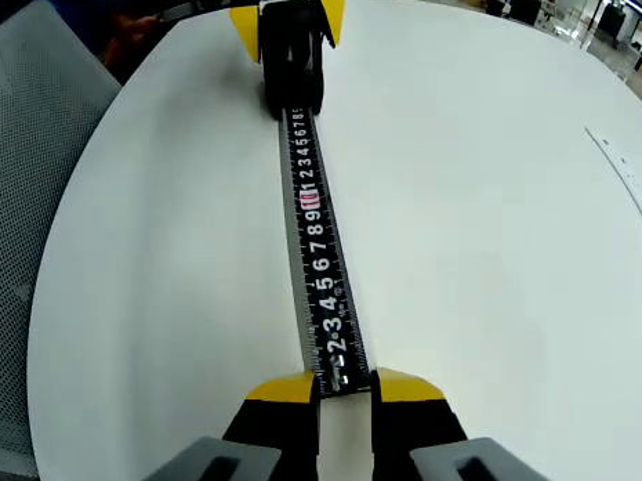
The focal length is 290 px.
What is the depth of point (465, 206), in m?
0.18
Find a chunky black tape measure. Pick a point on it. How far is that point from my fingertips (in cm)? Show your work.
Where the fingertips would meet: at (344, 370), depth ≈ 12.5 cm
Chunky black tape measure: at (321, 282), depth ≈ 13.5 cm
Forward = object depth - fingertip depth = 13.5 - 12.5 = 1.0 cm
Right of the fingertips ≈ -1.1 cm
Down from the fingertips ≈ -4.0 cm
Straight-line distance = √(forward² + right² + down²) = √(1.0² + (-1.1)² + (-4.0)²) = 4.3 cm
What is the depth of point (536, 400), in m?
0.12
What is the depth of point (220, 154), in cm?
19.8
